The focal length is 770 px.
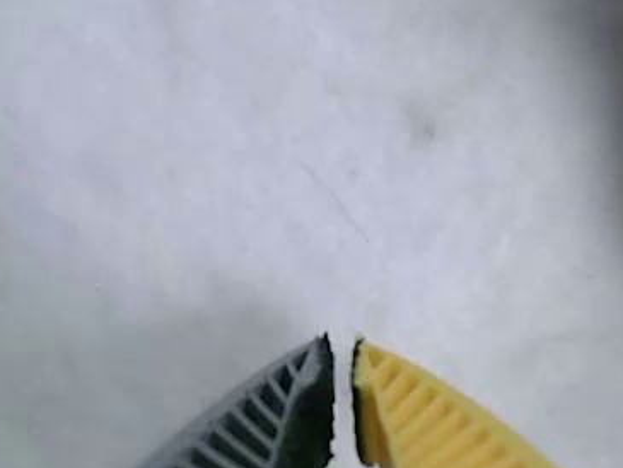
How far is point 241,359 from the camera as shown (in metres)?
0.151

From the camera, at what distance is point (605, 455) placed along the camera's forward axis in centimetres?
14.5

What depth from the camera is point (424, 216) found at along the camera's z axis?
155mm

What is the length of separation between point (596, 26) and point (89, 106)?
4.26 inches

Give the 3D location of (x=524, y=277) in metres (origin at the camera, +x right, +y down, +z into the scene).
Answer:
(0.043, 0.009, 0.152)

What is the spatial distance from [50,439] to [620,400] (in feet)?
0.357

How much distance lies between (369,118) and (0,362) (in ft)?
0.282

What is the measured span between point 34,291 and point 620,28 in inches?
5.20

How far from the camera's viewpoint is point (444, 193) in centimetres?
15.5

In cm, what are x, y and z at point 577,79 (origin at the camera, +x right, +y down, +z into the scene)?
(5.6, -3.3, 15.9)

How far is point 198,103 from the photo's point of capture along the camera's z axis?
0.162 meters

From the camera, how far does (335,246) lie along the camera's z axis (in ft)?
0.507

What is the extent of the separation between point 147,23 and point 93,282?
0.055m

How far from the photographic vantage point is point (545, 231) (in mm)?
153

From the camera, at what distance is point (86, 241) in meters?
0.157

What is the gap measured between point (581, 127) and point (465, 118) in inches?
0.96

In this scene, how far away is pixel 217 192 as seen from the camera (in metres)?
0.158

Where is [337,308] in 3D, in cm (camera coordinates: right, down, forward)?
(0.5, 1.5, 15.3)
